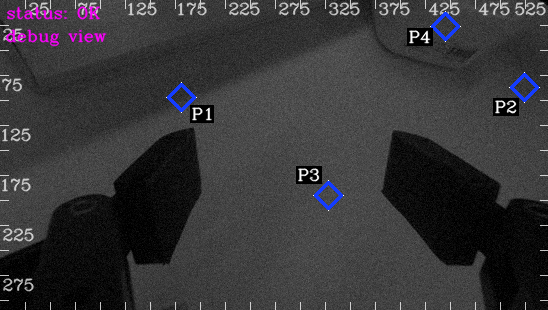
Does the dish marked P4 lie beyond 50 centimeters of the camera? no
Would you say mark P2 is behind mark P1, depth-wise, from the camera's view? yes
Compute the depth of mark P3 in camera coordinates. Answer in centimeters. approx. 18.8 centimeters
